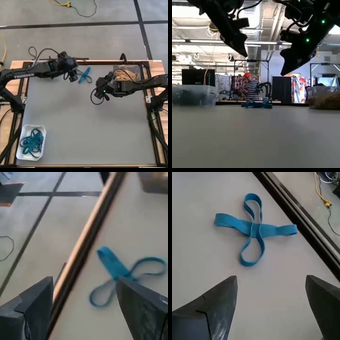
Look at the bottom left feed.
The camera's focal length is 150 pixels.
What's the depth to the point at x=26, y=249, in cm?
Approximately 177.7 centimeters.
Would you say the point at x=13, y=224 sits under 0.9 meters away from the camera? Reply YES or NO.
NO
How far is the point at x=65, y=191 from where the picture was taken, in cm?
Depth: 191.0 centimeters.
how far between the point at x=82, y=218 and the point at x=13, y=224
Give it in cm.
My estimate is 112.8 centimeters.
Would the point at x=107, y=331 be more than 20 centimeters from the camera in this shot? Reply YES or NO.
YES
